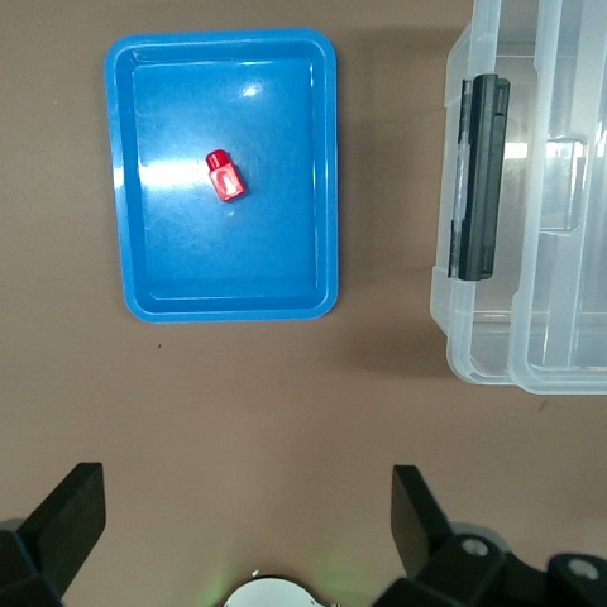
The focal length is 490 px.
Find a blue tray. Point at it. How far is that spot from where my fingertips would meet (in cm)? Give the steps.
Where the fingertips would meet: at (247, 494), depth ≈ 16.4 cm
Blue tray: at (244, 94), depth ≈ 58.3 cm
Ahead = object depth - fingertip depth = 58.3 - 16.4 = 41.9 cm
Right of the fingertips ≈ -3.0 cm
Down from the fingertips ≈ -31.9 cm
Total distance = √(ahead² + right² + down²) = √(41.9² + (-3.0)² + (-31.9)²) = 52.7 cm
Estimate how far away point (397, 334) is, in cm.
64.0
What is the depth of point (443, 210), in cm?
58.1
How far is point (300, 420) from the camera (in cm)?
66.3
